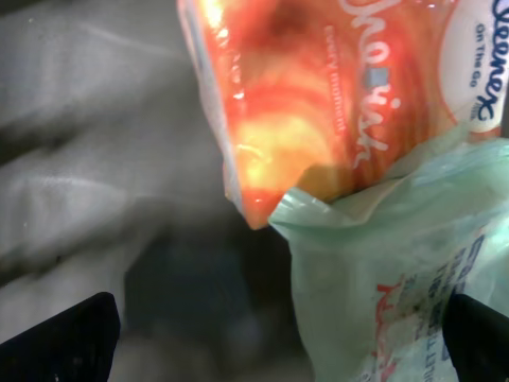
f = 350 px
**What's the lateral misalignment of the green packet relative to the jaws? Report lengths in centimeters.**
Right 3.9 centimetres.

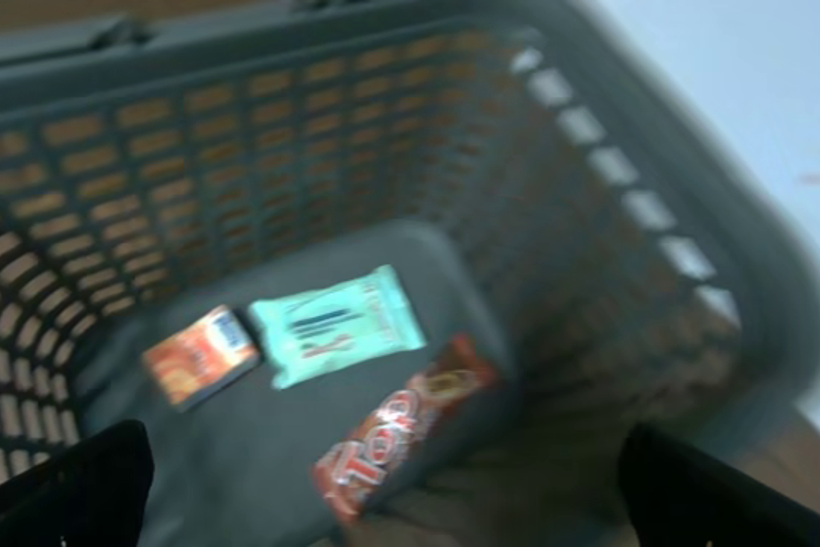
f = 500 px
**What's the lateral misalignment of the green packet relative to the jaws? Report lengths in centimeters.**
Left 4.2 centimetres.

